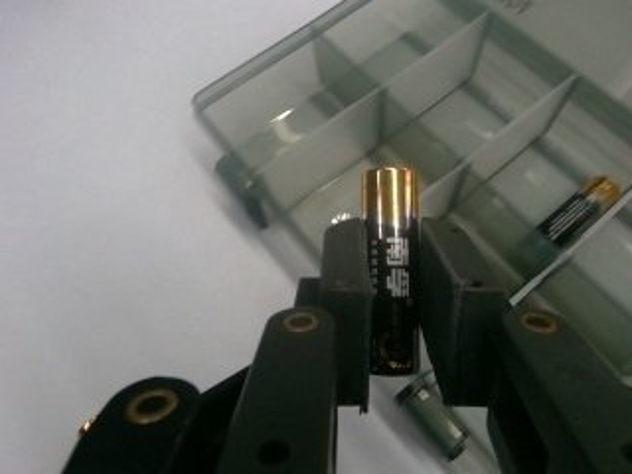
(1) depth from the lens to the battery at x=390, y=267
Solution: 97mm.
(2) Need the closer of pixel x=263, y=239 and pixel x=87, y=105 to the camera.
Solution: Pixel x=263, y=239.
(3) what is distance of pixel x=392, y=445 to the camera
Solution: 161mm.
